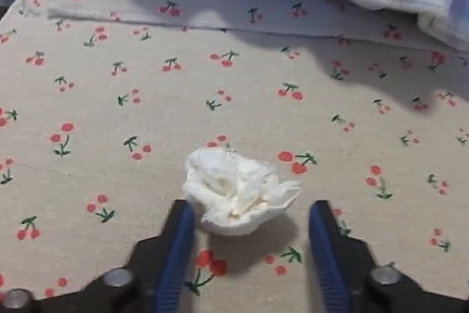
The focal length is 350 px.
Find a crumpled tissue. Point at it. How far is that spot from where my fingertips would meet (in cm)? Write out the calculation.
Where the fingertips would meet: at (250, 215), depth: about 13.1 cm
Crumpled tissue: at (239, 190), depth: about 12.5 cm
Forward = object depth - fingertip depth = 12.5 - 13.1 = -0.6 cm
Right of the fingertips: about -0.4 cm
Down from the fingertips: about -1.1 cm
Distance = sqrt(forward^2 + right^2 + down^2) = sqrt((-0.6)^2 + (-0.4)^2 + (-1.1)^2) = 1.3 cm
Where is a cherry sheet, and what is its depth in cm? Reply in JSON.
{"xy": [37, 164], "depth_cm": 13.6}
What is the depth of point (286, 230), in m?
0.136
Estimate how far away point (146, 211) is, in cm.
13.2
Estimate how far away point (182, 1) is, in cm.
21.9
